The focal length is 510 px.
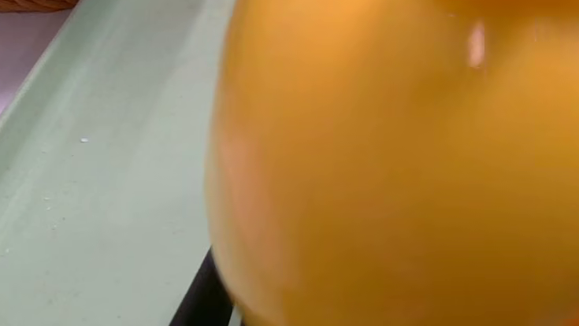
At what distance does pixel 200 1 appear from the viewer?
241 mm

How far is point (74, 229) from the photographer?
0.523 ft

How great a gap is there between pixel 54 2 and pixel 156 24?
45 mm

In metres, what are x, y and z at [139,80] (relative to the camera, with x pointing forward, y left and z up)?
(0.204, 0.057, 0.031)

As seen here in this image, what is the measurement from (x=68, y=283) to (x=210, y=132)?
0.07 m

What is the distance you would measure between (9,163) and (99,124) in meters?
0.03

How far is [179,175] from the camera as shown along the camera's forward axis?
6.81 inches

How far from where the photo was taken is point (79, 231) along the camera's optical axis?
15.9 centimetres

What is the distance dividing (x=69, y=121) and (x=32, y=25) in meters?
0.07

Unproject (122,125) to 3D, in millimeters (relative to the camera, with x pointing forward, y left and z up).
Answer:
(188, 59, 13)

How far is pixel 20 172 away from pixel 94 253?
43 millimetres

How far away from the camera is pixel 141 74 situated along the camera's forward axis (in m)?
0.21

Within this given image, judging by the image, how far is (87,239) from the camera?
0.514 ft

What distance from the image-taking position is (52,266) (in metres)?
0.15

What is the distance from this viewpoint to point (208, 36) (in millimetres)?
223

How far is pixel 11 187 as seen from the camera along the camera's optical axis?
16.8 cm

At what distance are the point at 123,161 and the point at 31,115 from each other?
38mm

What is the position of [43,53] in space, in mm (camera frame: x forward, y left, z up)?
(202, 92, 41)
